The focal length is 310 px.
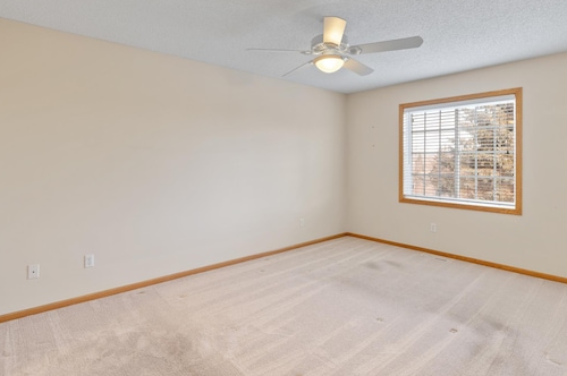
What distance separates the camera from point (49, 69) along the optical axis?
266 centimetres

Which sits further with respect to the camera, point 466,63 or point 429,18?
point 466,63

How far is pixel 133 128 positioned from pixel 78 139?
0.50 m

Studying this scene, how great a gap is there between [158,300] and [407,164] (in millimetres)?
3906

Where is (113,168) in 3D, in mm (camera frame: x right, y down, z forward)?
(-1671, -197, 3038)

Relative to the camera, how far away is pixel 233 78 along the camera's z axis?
390 cm

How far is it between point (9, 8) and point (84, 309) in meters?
2.51

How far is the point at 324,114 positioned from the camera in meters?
5.14

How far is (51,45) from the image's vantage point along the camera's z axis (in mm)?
2659

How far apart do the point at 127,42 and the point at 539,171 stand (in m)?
4.64

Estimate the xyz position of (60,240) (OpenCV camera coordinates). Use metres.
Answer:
(-2.00, 0.47, 2.77)

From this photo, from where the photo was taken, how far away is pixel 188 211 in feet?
11.8

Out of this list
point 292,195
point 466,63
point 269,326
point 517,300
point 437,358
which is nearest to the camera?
point 437,358

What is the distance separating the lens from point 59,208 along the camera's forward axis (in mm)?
2759

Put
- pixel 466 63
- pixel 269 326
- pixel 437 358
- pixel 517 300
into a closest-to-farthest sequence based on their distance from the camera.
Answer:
pixel 437 358 → pixel 269 326 → pixel 517 300 → pixel 466 63

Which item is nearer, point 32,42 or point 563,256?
point 32,42

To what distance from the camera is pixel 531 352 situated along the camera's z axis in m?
2.19

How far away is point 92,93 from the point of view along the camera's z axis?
9.46 ft

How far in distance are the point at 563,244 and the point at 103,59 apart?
5.16 meters

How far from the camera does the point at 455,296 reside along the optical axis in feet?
10.3

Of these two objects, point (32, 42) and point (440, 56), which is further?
point (440, 56)

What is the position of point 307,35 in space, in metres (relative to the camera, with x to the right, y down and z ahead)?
(0.22, -1.38, 2.81)

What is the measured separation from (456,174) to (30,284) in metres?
5.08
